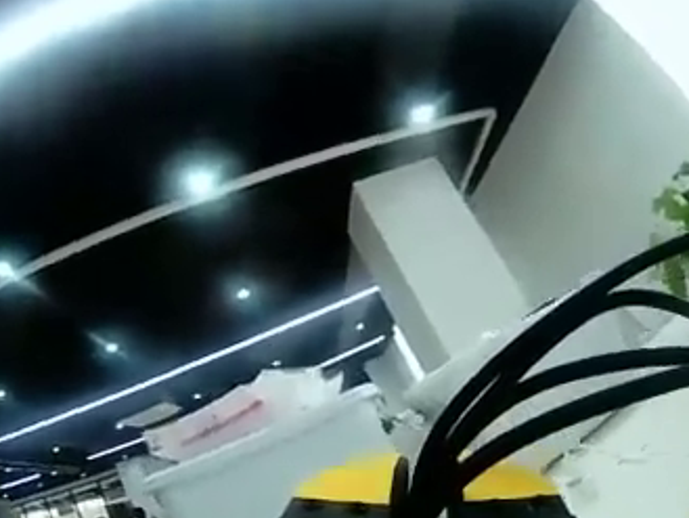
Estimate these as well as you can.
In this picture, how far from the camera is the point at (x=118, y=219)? It's 2921 mm away.
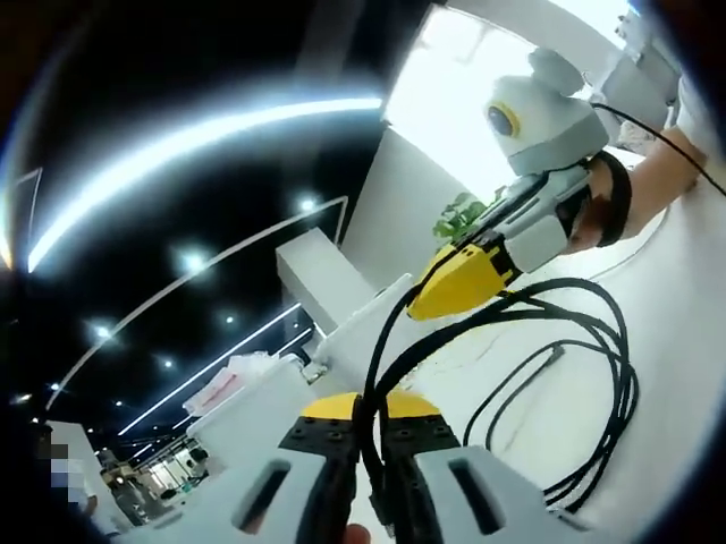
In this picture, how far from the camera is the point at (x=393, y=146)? It's 2811 mm away.
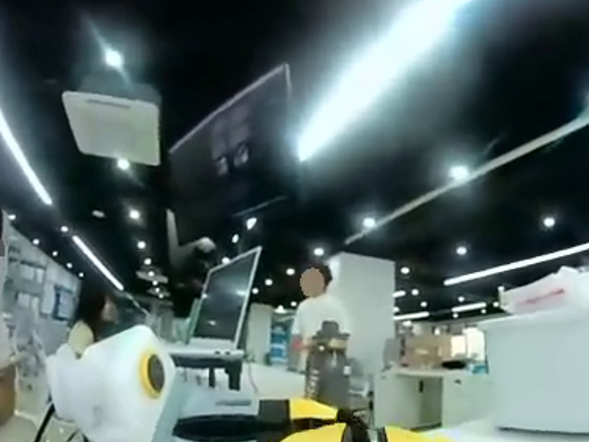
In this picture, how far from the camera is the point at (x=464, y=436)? It's 558 mm away.
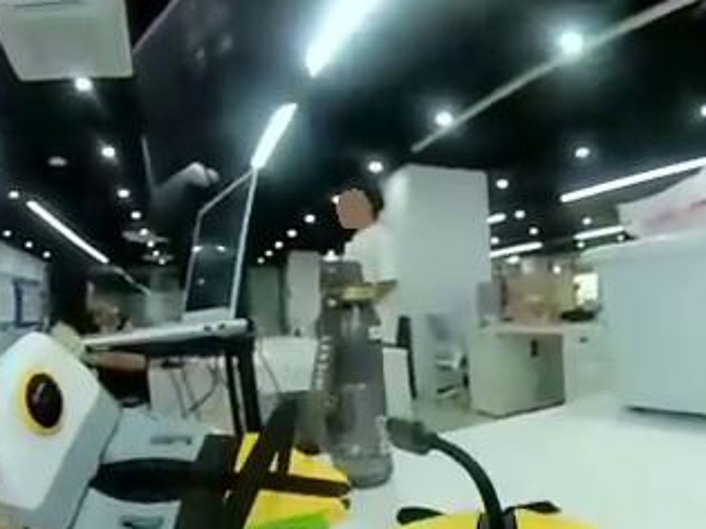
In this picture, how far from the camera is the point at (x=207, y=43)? It's 821 mm away.
